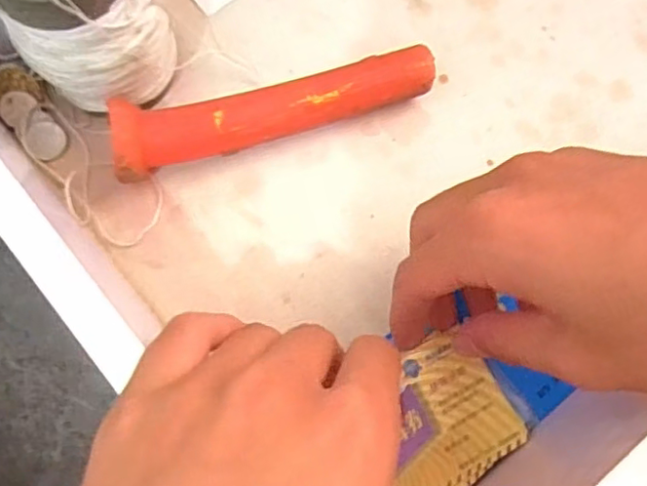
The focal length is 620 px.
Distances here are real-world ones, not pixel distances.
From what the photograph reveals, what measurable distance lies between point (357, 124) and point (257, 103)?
0.055 meters

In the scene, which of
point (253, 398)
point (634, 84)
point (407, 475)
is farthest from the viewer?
point (634, 84)

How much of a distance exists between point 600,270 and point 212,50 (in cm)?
22.1

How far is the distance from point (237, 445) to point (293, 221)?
154 mm

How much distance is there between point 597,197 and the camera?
6.85 inches

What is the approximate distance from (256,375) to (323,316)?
0.372 ft

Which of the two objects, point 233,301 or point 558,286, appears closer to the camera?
point 558,286

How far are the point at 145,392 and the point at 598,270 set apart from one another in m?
0.128

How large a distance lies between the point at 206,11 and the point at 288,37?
44 mm

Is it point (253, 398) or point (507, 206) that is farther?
point (507, 206)

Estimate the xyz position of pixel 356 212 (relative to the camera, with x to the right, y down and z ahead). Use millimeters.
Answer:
(15, -14, 292)

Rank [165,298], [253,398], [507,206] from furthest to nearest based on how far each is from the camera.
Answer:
[165,298], [507,206], [253,398]

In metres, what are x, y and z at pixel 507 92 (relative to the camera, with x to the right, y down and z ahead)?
(0.091, -0.075, 0.307)

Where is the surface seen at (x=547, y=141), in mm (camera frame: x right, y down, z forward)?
(108, -49, 298)

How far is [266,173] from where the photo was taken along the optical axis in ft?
0.971

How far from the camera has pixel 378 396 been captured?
6.45 inches

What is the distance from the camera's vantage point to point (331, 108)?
0.920 ft

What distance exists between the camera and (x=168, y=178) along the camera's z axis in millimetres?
292

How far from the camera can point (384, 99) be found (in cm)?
28.6

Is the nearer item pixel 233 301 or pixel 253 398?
pixel 253 398

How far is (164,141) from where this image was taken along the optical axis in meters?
0.266

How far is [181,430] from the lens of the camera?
155mm

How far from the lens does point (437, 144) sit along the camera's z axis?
30.1 cm
